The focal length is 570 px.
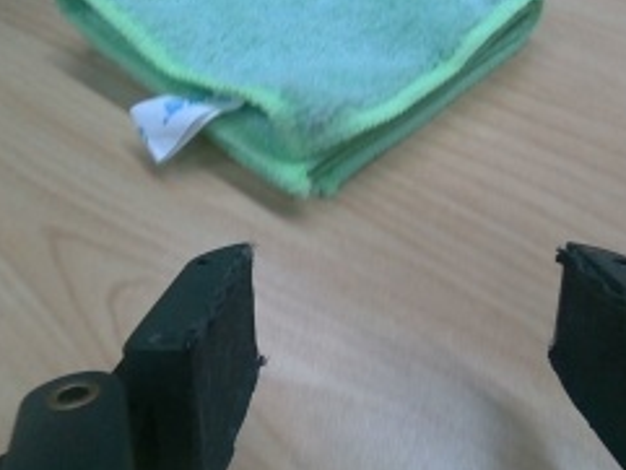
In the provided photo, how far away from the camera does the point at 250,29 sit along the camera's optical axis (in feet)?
0.618

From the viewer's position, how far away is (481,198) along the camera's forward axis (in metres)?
0.158

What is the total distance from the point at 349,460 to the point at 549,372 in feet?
0.160

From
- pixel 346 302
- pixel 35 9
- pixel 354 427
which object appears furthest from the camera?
pixel 35 9

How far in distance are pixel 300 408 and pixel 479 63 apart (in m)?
0.128

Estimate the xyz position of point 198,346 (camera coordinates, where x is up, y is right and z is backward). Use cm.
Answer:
(-1.3, -1.3, -6.7)

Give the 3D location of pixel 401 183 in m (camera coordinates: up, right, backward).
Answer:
(0.015, 0.026, -0.164)

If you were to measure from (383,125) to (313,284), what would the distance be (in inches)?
2.07

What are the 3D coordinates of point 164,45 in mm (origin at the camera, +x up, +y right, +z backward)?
(58, -45, -179)

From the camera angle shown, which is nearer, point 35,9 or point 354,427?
point 354,427

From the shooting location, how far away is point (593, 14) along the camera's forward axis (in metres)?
0.217

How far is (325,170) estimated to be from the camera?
0.522ft

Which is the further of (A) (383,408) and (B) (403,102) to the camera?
(B) (403,102)

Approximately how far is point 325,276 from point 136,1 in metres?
0.116

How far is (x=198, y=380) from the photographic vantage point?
0.220ft

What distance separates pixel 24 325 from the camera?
14.2 centimetres

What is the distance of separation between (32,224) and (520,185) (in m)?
0.139

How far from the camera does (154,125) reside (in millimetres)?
168

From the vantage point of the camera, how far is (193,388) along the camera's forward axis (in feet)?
0.216

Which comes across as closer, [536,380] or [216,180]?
[536,380]

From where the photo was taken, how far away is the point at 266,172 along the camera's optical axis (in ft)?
0.523

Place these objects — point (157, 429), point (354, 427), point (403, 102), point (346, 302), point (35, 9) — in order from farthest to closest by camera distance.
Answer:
point (35, 9)
point (403, 102)
point (346, 302)
point (354, 427)
point (157, 429)

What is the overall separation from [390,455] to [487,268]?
0.055 meters
